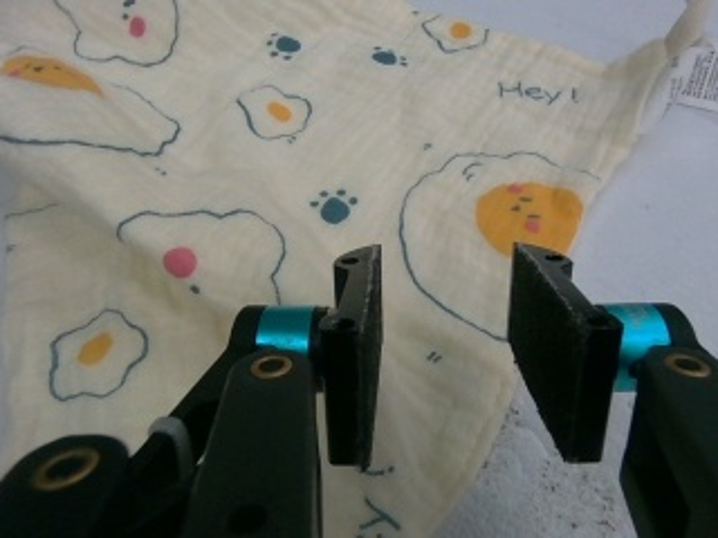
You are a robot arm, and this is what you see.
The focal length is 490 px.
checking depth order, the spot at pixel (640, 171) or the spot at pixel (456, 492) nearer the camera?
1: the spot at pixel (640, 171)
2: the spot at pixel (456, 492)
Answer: 2
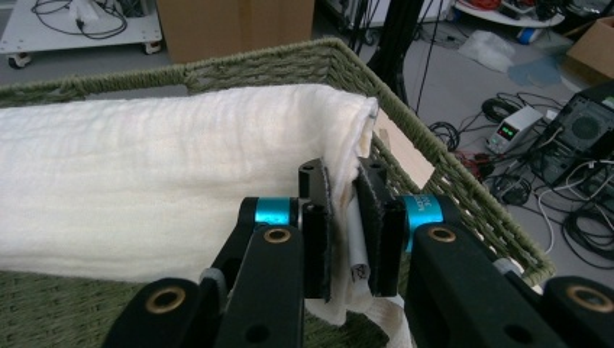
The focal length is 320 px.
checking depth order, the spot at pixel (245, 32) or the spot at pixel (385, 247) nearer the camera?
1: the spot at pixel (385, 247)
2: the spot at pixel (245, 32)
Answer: 1
